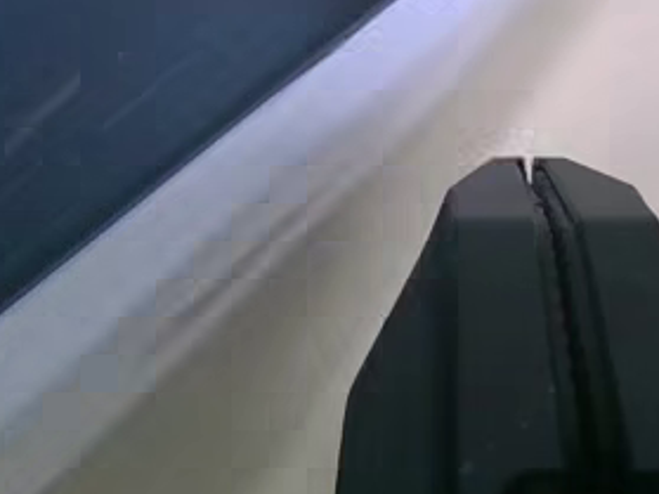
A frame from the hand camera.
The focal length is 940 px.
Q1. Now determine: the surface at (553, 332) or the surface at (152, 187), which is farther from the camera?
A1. The surface at (152, 187).

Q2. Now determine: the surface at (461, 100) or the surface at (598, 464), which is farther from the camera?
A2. The surface at (461, 100).

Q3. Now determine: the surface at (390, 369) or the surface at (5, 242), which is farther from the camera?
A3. The surface at (5, 242).

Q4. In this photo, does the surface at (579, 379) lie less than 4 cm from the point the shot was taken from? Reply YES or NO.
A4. NO.

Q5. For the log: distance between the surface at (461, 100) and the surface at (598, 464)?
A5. 9.4 cm.

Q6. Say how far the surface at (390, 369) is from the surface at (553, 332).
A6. 1.2 cm.

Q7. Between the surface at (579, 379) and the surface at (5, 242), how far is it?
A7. 6.5 cm.

